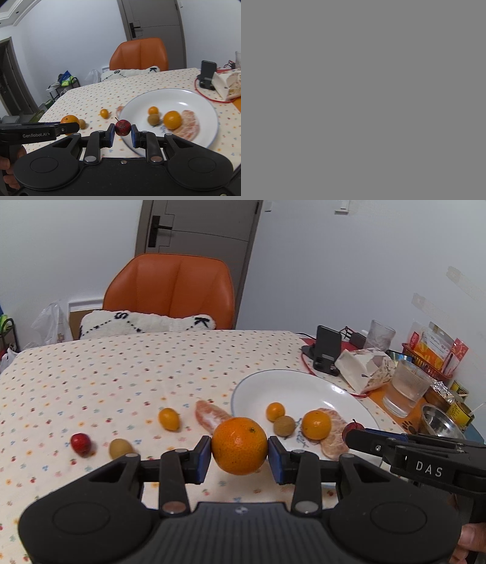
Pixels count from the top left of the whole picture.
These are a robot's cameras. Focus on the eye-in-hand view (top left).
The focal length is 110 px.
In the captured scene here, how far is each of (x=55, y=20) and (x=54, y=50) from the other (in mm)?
593

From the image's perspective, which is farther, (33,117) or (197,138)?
(33,117)

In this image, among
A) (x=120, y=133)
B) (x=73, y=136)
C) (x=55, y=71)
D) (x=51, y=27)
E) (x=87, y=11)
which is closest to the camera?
(x=73, y=136)

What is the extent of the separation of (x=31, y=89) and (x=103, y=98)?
2754 mm

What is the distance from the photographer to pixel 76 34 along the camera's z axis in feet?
4.873

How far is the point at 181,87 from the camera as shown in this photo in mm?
350

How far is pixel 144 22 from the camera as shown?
1327 mm

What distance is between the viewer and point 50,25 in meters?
1.364

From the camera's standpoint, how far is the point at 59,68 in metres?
1.816

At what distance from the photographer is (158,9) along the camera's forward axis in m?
1.185

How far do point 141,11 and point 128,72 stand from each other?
119.6 centimetres

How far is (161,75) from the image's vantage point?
1.521 feet

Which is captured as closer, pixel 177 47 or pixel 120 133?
pixel 120 133

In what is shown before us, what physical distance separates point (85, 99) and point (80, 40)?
1565mm

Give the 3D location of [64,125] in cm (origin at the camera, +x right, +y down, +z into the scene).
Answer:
(-9.2, 4.0, 15.3)

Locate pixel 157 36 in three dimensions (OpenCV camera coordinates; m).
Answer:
(0.487, -0.936, 1.418)

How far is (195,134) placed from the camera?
0.545ft
